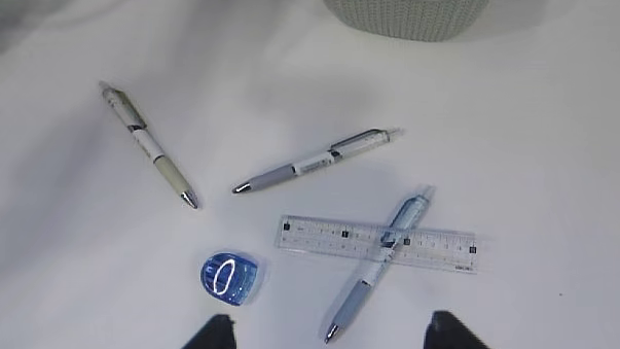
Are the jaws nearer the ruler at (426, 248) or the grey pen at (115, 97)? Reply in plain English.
Checking the ruler against the grey pen at (115, 97), the one nearer my gripper is the ruler.
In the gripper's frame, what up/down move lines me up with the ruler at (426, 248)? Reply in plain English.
The up/down offset of the ruler at (426, 248) from the tool axis, in the tool frame, is 10.8 cm down.
